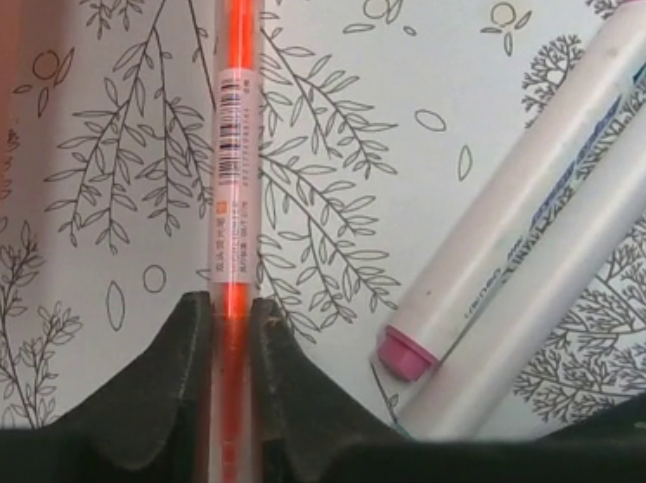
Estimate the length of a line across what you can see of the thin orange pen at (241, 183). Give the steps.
Real span: about 1.0 cm
Edges: (213, 183), (258, 184)
Span in the image = sqrt((258 - 213)^2 + (184 - 183)^2) = 45 px
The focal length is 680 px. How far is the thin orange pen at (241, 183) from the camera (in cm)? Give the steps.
Depth = focal length * real span / span in the image = 680 * 1.0 / 45 = 15.1 cm
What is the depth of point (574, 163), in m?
0.139
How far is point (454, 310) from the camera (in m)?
0.137
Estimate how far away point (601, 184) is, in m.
0.139
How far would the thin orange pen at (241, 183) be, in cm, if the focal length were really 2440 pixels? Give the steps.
Depth = focal length * real span / span in the image = 2440 * 1.0 / 45 = 54.2 cm
